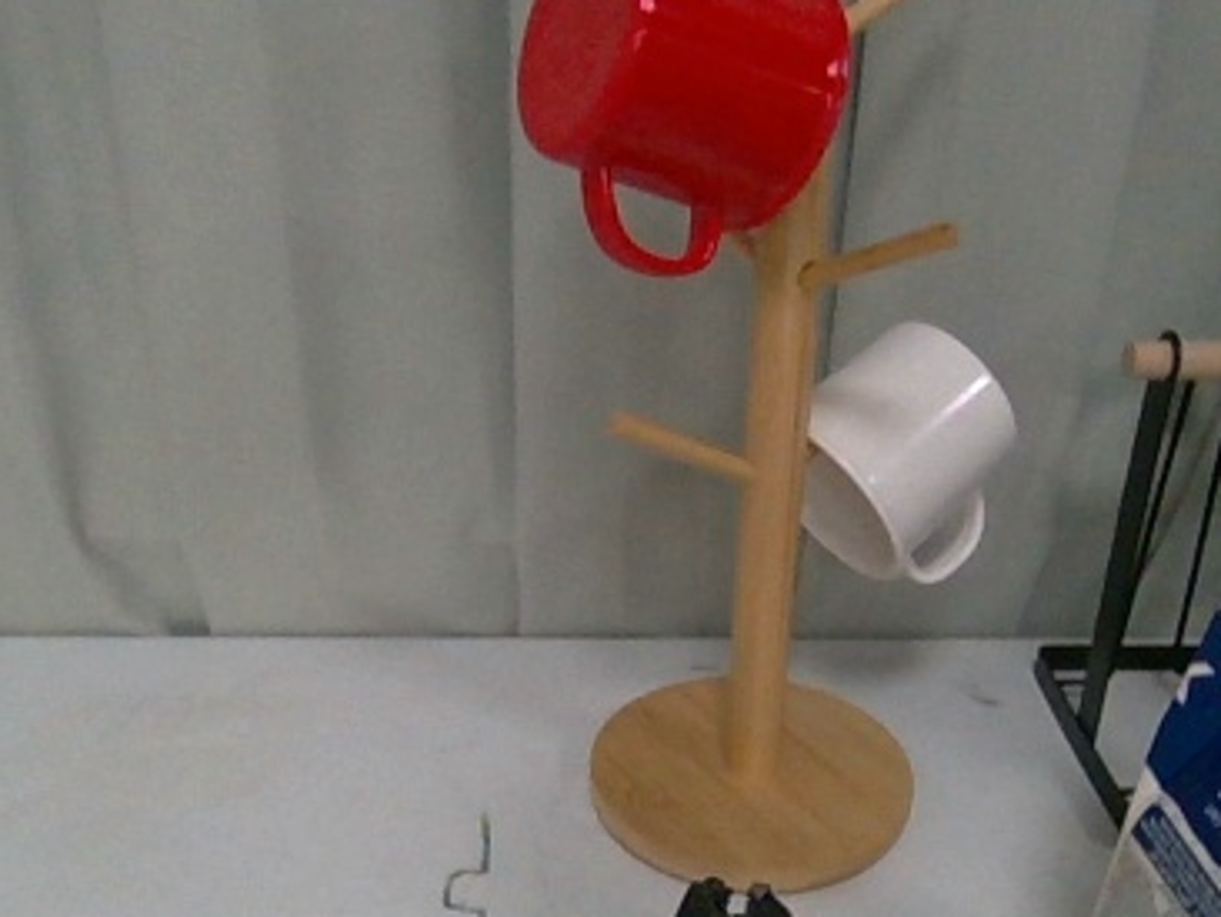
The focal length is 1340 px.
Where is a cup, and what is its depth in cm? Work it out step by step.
Pixel: (912, 425)
Edges: (860, 573), (943, 333)
Size in pixels = √((943 - 860)² + (573 - 333)²) = 254 px
Actual size ≈ 9.1 cm
Depth = focal length · actual size / size in pixels = 1340 · 9.1 / 254 = 48.0 cm
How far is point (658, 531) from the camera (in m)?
0.579
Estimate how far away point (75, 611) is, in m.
0.612
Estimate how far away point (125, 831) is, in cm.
51.0
